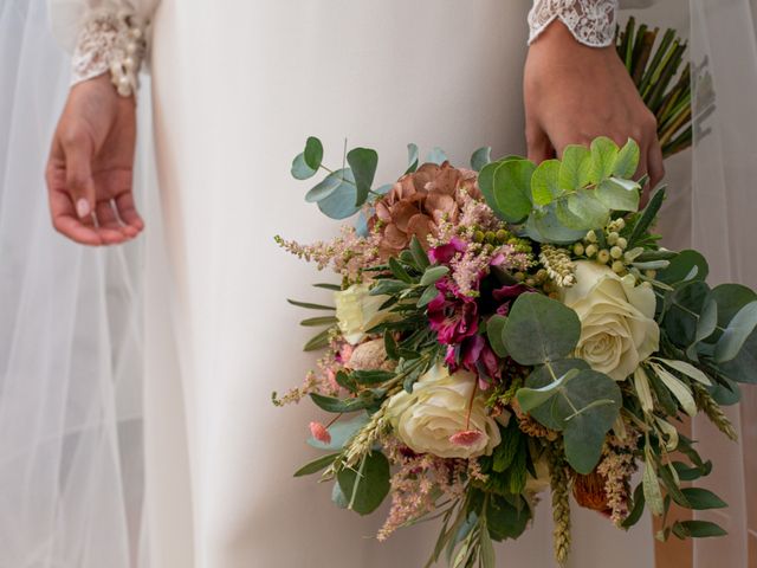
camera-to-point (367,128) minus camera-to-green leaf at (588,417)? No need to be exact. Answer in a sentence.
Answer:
The depth gap between the green leaf at (588,417) and the farther point (367,128) is 26 cm.
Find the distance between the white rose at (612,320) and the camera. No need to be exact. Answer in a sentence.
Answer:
The distance between the camera and the white rose at (612,320) comes out to 80 cm.
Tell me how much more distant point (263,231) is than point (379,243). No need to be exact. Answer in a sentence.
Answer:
Along the viewing axis, point (263,231) lies beyond point (379,243) by 17 cm.
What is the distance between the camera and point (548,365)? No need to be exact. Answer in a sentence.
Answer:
The estimated depth of point (548,365) from the camera is 79 cm.
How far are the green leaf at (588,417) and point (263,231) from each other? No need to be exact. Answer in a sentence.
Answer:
From the green leaf at (588,417) to point (263,231) it is 38 cm.
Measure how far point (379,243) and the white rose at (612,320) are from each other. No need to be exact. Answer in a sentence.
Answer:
Measured point to point, point (379,243) and the white rose at (612,320) are 18 cm apart.
